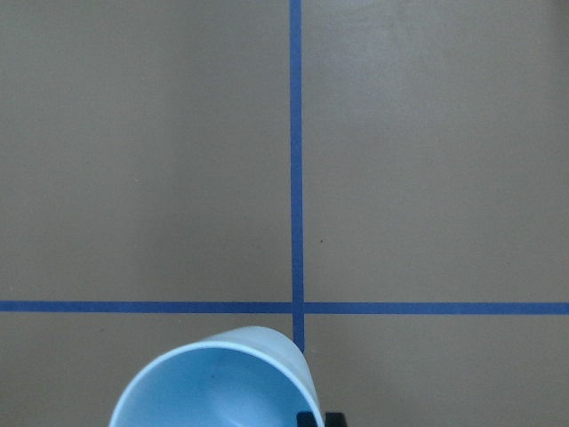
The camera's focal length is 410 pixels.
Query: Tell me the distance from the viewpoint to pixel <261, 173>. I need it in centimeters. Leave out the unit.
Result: 35.5
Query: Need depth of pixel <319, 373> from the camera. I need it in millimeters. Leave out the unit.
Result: 352
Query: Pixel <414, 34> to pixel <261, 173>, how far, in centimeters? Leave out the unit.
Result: 17.3
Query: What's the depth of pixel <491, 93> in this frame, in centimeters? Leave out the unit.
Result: 33.9
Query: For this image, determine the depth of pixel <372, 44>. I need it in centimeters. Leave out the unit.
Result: 34.6
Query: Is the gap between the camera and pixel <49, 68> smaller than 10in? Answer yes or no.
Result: No.
